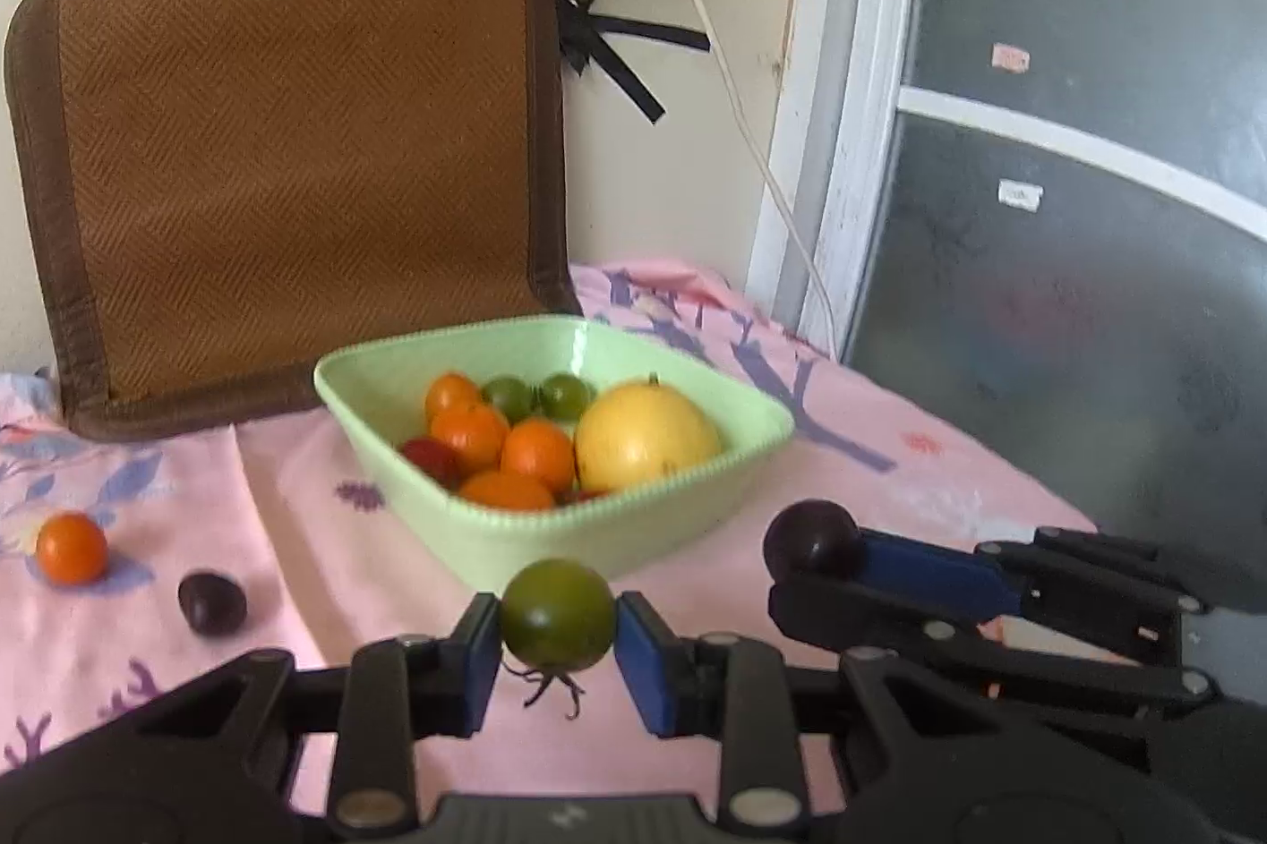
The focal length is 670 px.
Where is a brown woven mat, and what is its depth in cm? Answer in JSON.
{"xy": [292, 161], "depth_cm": 38.0}
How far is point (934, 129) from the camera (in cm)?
47.2
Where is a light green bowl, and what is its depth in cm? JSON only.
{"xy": [623, 532], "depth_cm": 23.4}
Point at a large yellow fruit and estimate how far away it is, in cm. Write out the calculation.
Pixel: (646, 436)
Edge pixels: (574, 452), (705, 412)
Size in the image = √((705 − 574)² + (452 − 412)²) = 137 px
Physical size ≈ 5.7 cm
Distance = focal length × physical size / size in the image = 670 × 5.7 / 137 = 27.9 cm
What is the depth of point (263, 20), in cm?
32.3
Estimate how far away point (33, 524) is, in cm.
24.1
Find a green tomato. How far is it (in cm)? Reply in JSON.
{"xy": [556, 613], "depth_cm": 14.6}
